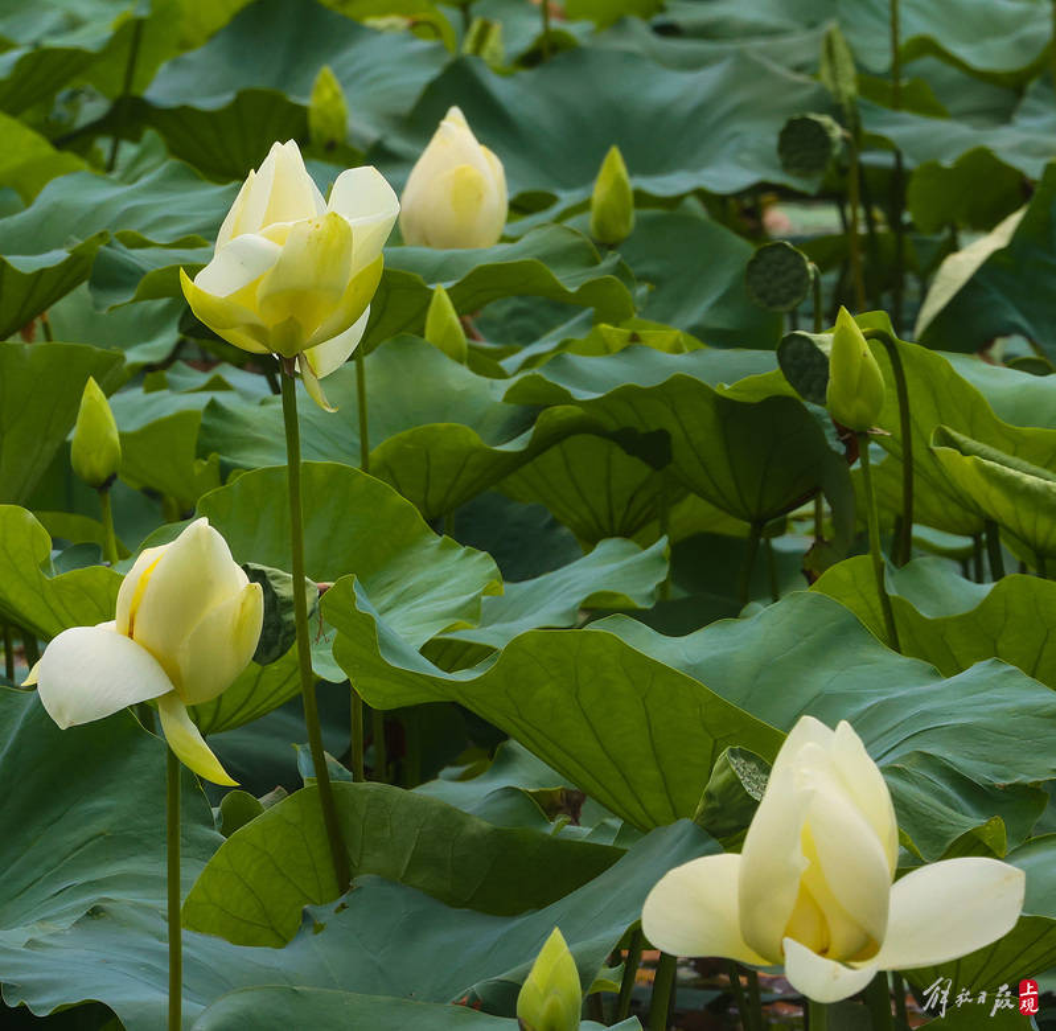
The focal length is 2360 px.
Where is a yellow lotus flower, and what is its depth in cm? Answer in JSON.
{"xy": [830, 880], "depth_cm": 117.9}
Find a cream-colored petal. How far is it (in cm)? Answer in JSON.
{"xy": [184, 592], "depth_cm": 136.9}
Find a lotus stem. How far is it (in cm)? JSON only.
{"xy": [305, 637], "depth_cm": 153.6}
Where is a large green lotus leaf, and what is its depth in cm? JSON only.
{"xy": [566, 707], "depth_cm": 158.2}
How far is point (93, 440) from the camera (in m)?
2.069
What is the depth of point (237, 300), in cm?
147.2
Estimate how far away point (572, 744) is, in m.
1.617
